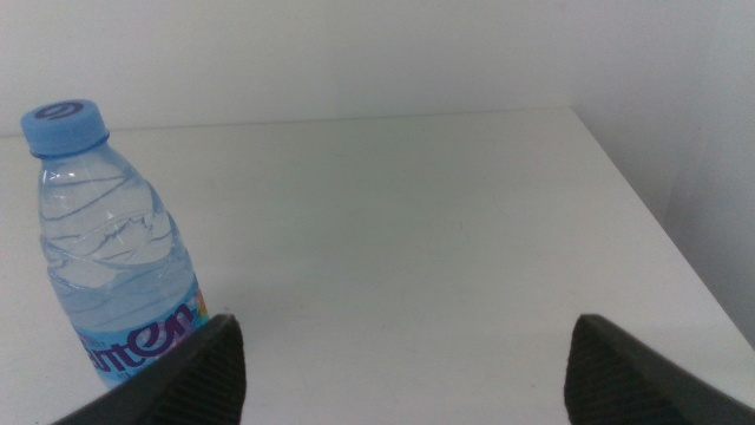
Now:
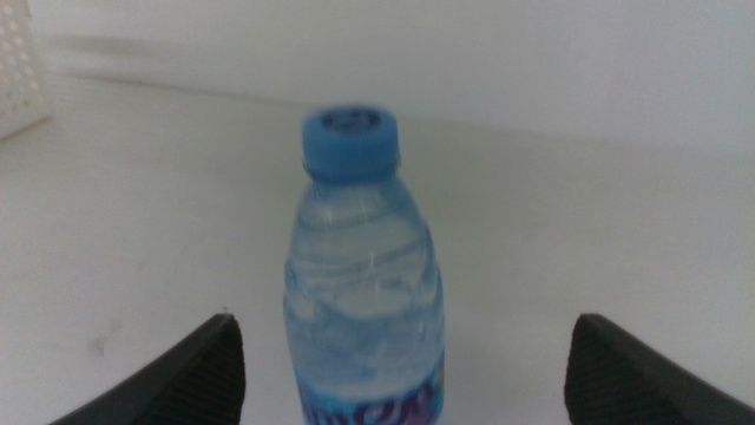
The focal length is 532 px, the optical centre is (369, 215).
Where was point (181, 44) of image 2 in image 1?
out of view
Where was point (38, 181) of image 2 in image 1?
out of view
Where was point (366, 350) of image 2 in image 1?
[121, 287]
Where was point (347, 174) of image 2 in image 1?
[64, 150]
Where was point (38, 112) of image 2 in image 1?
out of view
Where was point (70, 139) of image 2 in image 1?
out of view
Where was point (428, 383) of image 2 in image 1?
[184, 306]
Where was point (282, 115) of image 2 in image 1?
hidden
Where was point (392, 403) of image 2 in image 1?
[156, 326]
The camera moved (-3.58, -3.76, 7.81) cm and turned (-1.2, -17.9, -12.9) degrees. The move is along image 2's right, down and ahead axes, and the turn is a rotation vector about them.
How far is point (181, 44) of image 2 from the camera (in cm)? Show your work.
Same point in image 1: out of view, so can't triangulate
Depth ≈ 64.3 cm
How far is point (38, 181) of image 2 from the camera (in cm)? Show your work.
Same point in image 1: out of view, so can't triangulate
Depth ≈ 48.0 cm
